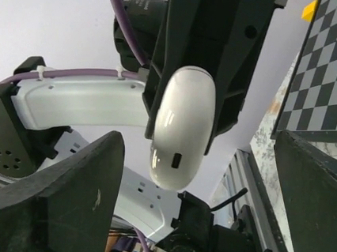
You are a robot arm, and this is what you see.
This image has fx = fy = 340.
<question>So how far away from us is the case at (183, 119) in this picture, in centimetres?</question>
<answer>14.3cm</answer>
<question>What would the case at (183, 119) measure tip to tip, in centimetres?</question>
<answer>5.7cm</answer>
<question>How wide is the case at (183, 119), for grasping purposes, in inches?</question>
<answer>1.0in</answer>
